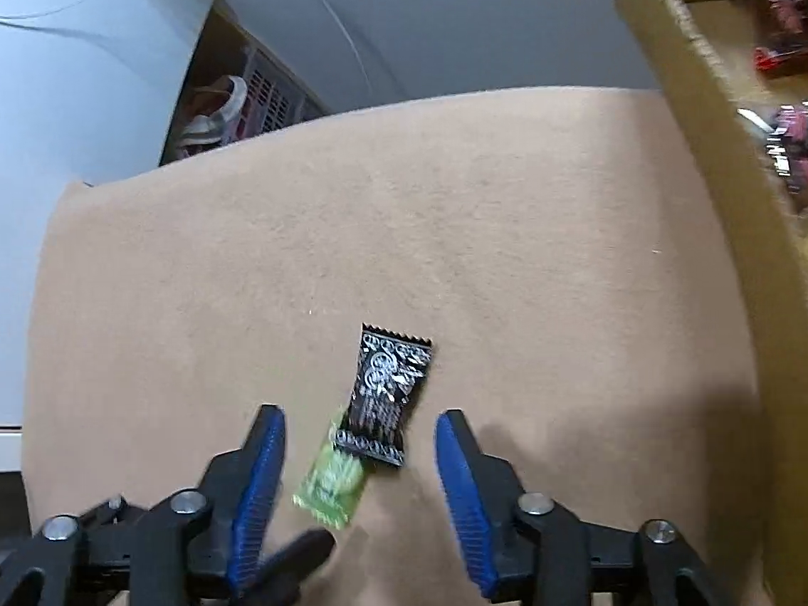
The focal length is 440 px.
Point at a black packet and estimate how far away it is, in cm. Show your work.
Position in the image: (389, 399)
Edges: (365, 459), (398, 334)
Apparent size = √((398 − 365)² + (459 − 334)²) = 129 px
Physical size ≈ 5.0 cm
Distance = focal length × physical size ÷ apparent size = 440 × 5.0 ÷ 129 = 17.1 cm
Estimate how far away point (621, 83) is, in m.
0.573
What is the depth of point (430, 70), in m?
0.671
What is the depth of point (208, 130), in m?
0.616
